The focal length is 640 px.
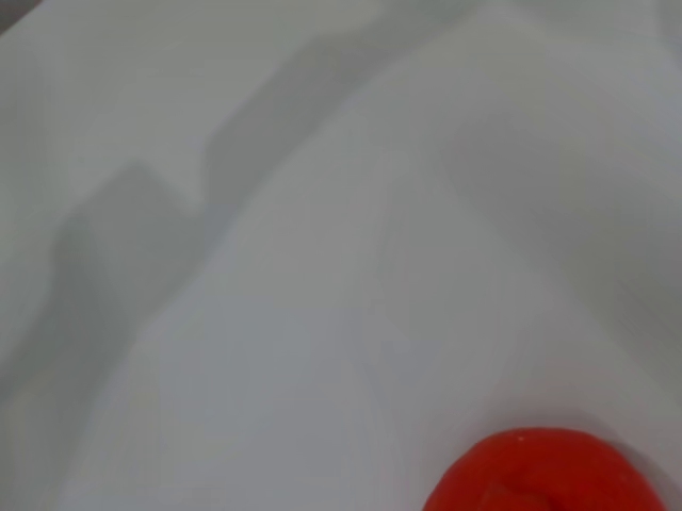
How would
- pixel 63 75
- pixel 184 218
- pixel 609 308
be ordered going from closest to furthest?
pixel 609 308 < pixel 184 218 < pixel 63 75

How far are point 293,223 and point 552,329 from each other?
0.138 metres

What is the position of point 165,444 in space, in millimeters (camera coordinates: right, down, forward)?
(-81, 83, 288)

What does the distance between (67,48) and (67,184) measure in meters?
0.154

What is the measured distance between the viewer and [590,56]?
302mm

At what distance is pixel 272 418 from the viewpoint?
0.273m

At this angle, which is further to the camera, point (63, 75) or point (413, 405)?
point (63, 75)

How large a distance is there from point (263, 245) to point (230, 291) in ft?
0.092

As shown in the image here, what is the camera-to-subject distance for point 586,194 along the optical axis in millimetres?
267

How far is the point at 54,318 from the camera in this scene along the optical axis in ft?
1.173

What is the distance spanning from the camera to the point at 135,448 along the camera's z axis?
0.293 meters

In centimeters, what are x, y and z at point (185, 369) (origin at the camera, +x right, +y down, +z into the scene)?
(-7.6, 5.3, 30.3)

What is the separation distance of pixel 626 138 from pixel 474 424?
136mm

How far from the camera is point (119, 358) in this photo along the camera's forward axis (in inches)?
12.75

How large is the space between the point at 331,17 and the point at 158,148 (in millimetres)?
133

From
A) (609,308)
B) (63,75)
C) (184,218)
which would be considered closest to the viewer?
(609,308)

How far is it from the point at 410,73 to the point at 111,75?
0.237m

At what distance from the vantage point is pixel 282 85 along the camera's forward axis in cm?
38.2

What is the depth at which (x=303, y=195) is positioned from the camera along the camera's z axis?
331 mm

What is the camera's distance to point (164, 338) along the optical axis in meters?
0.319

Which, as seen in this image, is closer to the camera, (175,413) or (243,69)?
(175,413)

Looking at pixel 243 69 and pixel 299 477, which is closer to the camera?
pixel 299 477

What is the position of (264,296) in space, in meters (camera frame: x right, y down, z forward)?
(-0.040, 0.019, 0.307)
